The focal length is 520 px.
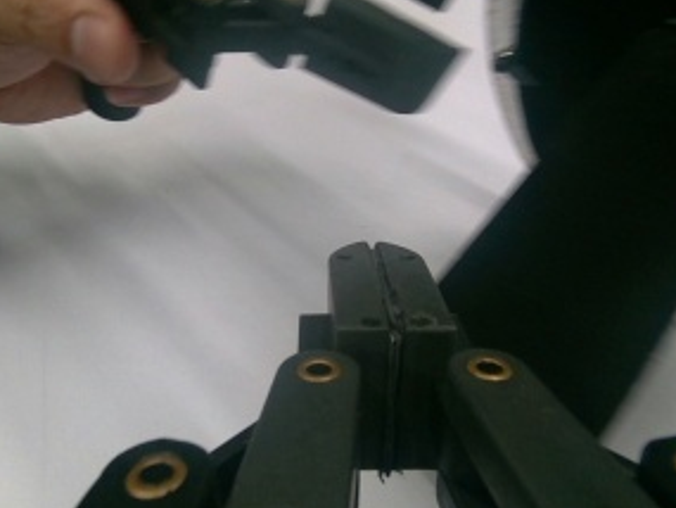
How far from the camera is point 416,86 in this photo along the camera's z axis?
147mm

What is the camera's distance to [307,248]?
224 millimetres

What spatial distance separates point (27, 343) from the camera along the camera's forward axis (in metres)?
0.19

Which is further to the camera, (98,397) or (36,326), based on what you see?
(36,326)

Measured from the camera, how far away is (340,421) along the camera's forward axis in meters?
0.06

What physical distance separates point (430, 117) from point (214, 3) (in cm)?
17.9

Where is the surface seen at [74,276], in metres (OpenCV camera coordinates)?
(-0.112, 0.010, 0.216)

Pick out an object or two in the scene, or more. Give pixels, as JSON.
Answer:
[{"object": "dark handle", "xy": [587, 290]}]

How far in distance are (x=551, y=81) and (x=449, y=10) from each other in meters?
0.28

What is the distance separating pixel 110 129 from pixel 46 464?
0.643 ft

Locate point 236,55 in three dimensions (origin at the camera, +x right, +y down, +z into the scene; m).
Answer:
(-0.070, -0.136, 0.352)

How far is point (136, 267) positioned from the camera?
218 mm

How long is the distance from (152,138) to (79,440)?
0.17 metres

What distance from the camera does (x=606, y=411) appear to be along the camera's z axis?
3.44 inches

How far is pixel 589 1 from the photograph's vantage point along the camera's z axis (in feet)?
0.44

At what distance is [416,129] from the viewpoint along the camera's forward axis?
0.28 metres

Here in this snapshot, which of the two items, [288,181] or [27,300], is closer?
[27,300]

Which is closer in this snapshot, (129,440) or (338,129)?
(129,440)
